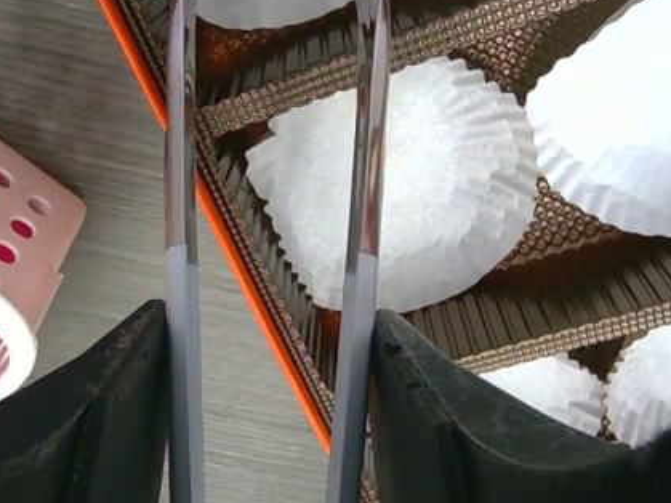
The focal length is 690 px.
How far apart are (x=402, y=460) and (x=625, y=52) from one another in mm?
154

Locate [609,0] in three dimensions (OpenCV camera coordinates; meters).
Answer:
(0.073, -0.067, 0.189)

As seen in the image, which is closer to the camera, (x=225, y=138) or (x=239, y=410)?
(x=225, y=138)

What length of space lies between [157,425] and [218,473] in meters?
0.205

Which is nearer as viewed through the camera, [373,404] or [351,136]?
[373,404]

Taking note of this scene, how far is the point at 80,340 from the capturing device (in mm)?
277

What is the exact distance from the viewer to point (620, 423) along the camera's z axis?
27.1cm

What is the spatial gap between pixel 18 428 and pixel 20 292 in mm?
114

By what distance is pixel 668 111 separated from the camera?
22.2 centimetres

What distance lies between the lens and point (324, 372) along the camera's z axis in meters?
0.231

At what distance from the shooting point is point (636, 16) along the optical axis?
197mm

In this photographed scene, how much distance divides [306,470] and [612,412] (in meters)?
0.132

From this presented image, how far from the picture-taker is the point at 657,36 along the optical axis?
0.205 meters

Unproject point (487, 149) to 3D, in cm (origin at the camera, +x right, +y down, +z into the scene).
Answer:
(4.6, -3.1, 21.7)

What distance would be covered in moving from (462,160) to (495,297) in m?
0.049

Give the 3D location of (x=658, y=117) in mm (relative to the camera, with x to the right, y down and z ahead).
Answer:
(101, -42, 224)

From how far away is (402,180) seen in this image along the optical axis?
0.748ft

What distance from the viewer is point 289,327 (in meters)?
0.214

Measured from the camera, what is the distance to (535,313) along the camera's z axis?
22.8cm

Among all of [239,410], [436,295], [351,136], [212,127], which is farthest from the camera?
[239,410]

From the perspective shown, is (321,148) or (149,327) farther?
(321,148)

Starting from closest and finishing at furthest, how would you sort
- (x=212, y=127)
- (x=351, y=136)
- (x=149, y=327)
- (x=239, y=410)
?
(x=149, y=327) < (x=212, y=127) < (x=351, y=136) < (x=239, y=410)

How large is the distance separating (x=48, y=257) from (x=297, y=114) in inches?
3.42
